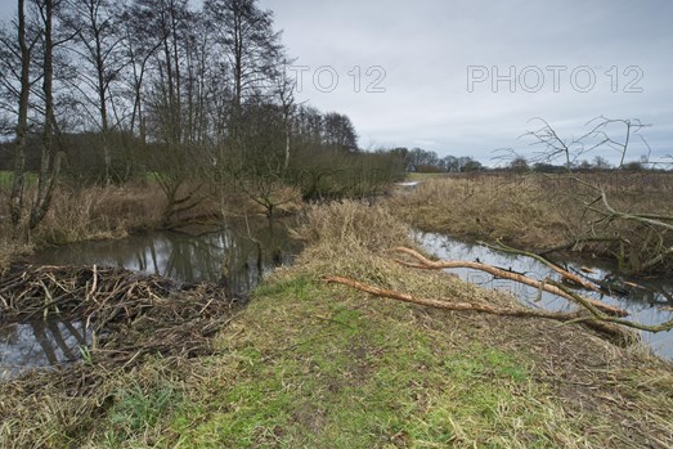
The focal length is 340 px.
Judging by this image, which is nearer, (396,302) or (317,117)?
(396,302)

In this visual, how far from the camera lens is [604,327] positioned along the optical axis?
4.11 metres

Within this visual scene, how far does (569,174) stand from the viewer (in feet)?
18.9

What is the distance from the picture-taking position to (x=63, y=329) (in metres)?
4.93

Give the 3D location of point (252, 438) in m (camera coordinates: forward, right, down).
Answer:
(2.30, -0.55, 1.41)

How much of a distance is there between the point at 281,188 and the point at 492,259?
34.1 feet

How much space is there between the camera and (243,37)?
55.8 ft

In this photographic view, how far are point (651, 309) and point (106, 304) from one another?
899cm

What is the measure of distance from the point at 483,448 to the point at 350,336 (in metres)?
1.74

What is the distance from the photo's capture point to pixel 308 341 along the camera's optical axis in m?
3.61

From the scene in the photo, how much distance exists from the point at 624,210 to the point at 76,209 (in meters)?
15.4

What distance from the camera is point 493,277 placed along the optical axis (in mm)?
6858

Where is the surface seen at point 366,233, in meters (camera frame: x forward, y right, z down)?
(8.19, 0.70, 0.21)

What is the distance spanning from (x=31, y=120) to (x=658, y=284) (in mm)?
16129

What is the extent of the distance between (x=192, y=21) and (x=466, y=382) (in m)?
19.8

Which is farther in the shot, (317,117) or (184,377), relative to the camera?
(317,117)

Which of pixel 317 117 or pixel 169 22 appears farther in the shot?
pixel 317 117

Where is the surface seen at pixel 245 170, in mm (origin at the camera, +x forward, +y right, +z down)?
(10314, -2755, -1631)

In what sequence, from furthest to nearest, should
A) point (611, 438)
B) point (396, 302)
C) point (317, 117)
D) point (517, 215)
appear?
point (317, 117) > point (517, 215) > point (396, 302) > point (611, 438)

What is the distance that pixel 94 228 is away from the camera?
11293 millimetres

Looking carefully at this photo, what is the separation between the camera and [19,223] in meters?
9.21

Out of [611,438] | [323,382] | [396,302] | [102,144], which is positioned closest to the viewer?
[611,438]

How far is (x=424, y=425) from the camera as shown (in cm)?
231
